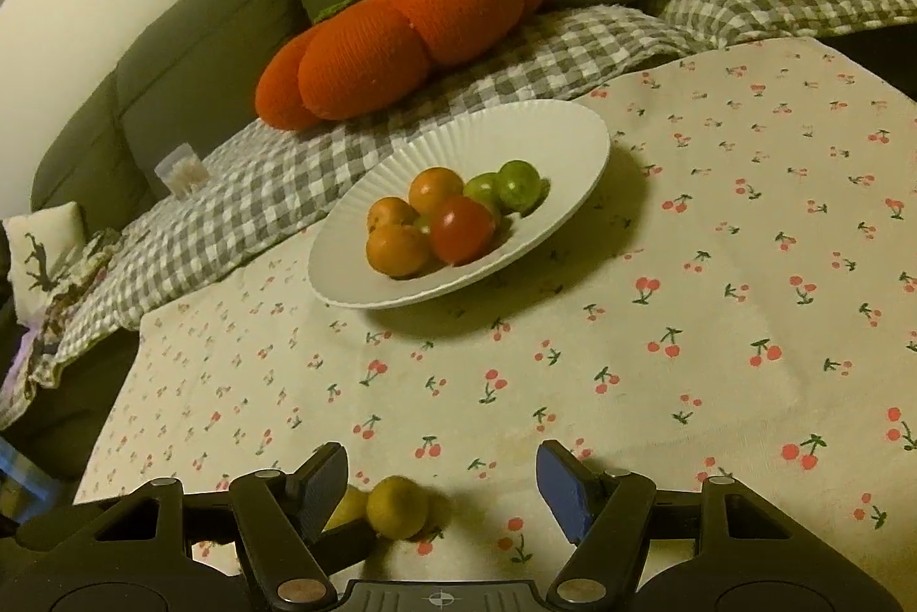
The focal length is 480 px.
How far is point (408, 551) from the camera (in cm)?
18.2
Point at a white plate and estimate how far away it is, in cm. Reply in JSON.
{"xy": [561, 138], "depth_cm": 28.5}
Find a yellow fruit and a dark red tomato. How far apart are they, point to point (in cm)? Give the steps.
Yellow fruit: pixel (397, 504), depth ≈ 17.8 cm
Dark red tomato: pixel (465, 224), depth ≈ 24.9 cm
Difference across the image ≈ 12.9 cm
Depth difference = 24.9 - 17.8 = 7.1 cm
Distance = √(difference across the image² + depth difference²) = √(12.9² + 7.1²) = 14.7 cm
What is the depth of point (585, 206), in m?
0.27
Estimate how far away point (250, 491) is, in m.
0.09
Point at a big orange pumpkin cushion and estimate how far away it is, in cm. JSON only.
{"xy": [447, 11], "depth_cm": 34.4}
